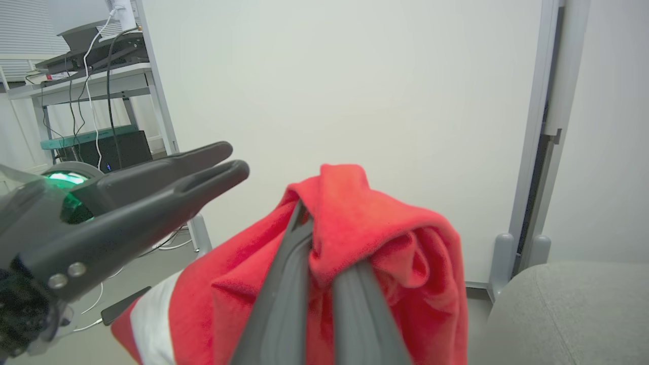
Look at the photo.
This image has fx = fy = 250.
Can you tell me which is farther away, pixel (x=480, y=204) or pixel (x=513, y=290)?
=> pixel (x=480, y=204)
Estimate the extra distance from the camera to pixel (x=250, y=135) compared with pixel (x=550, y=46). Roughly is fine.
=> roughly 0.27 metres
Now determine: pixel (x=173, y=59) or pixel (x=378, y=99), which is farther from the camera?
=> pixel (x=173, y=59)
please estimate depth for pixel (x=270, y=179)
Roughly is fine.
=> roughly 0.76 metres
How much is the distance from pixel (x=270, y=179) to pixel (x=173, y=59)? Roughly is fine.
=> roughly 0.45 metres
